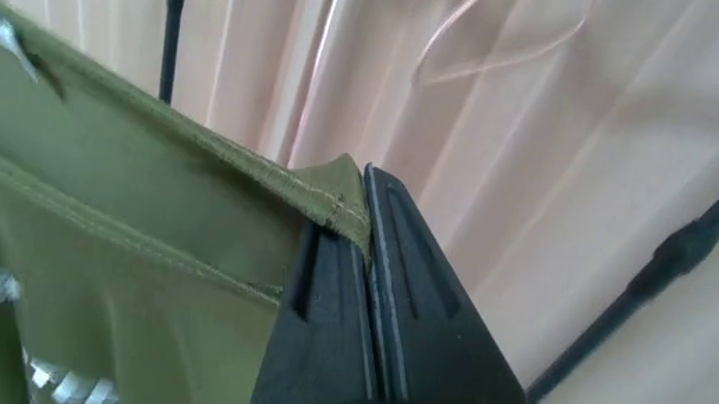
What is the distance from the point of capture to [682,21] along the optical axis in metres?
0.60

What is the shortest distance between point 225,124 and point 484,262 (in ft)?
1.98

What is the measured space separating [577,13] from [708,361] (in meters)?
0.65

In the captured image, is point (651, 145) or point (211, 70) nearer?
point (651, 145)

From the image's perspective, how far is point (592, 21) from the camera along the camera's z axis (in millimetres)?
635

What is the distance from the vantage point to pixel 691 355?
2.773ft

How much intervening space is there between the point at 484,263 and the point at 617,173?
0.28 meters

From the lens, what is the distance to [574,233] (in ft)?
2.60

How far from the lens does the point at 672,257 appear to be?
1.421ft

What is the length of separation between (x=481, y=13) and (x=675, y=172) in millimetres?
362

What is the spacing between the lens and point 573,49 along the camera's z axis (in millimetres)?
659

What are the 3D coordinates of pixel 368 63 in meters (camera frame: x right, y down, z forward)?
(0.014, -0.238, 0.784)

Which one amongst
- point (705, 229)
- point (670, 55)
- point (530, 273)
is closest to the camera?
point (705, 229)

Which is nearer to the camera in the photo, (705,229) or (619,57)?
(705,229)

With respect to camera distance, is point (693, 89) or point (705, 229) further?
point (693, 89)

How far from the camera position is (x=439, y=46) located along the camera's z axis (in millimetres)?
715

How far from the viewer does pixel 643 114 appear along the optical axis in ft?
2.19

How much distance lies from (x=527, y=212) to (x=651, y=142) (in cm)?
20.7

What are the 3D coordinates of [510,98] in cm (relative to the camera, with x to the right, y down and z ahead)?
(23.2, -16.1, 72.3)

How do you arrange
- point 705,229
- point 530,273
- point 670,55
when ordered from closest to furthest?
point 705,229 → point 670,55 → point 530,273

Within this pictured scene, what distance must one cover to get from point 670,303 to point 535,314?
0.22m

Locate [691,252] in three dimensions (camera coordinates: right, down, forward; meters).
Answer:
(0.290, 0.045, 0.420)

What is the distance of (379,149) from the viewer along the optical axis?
847 mm
